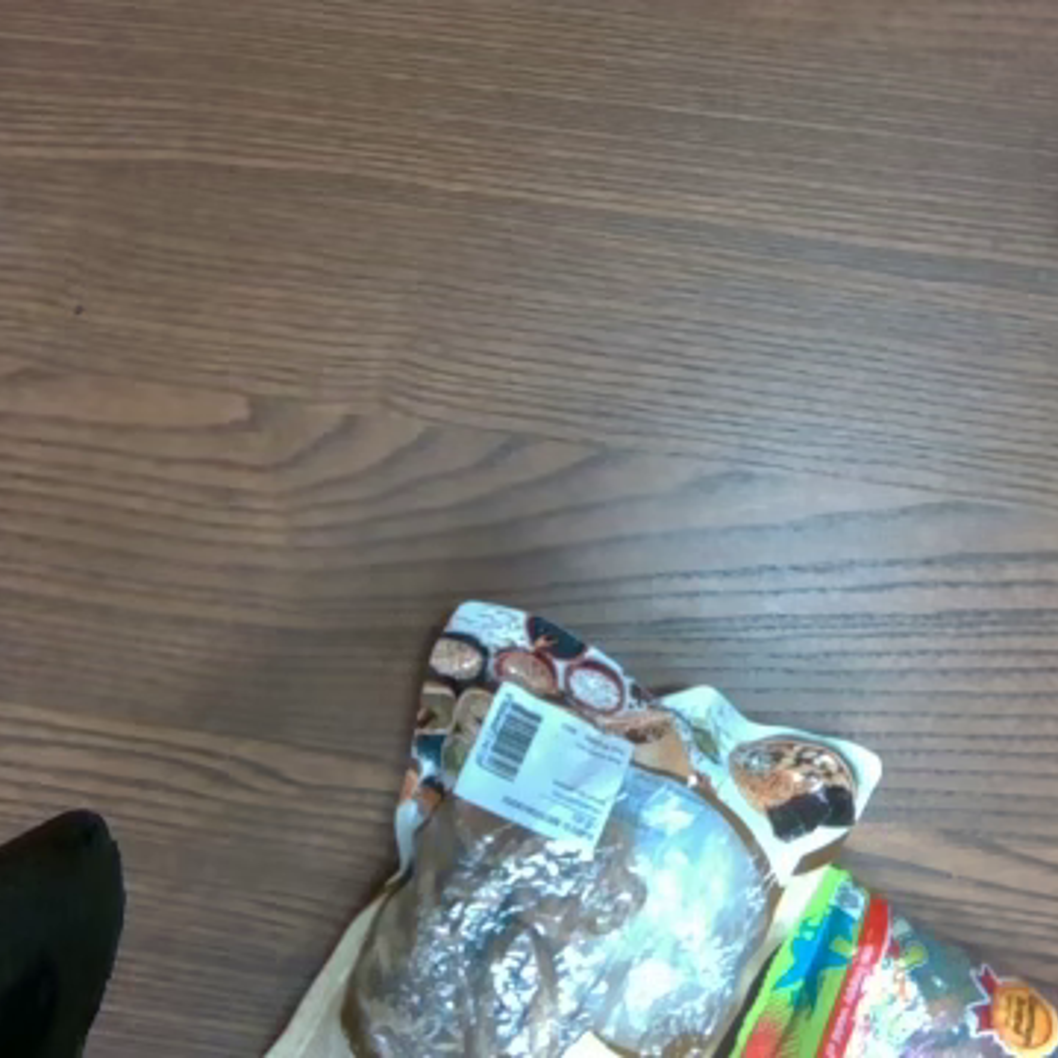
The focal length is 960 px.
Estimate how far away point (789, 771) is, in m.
0.31
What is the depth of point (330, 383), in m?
0.35
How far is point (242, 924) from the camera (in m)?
0.33
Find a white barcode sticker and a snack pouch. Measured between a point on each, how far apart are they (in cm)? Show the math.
White barcode sticker: at (542, 774), depth ≈ 30.5 cm
Snack pouch: at (627, 821), depth ≈ 30.3 cm
Difference in the image plane ≈ 3.1 cm
Depth difference = 30.5 − 30.3 = 0.2 cm
Distance = √(difference in the image plane² + depth difference²) = √(3.1² + 0.2²) = 3.1 cm
